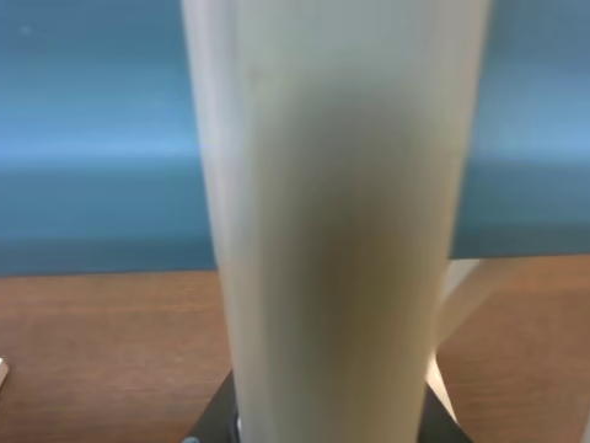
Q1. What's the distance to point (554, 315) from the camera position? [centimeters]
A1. 30.7

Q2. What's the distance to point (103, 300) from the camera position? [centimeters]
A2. 32.6

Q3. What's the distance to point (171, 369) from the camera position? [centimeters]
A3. 28.0

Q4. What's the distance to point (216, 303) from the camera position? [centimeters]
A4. 32.2

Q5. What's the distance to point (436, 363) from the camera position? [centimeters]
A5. 28.1

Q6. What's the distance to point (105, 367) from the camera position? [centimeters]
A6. 28.3

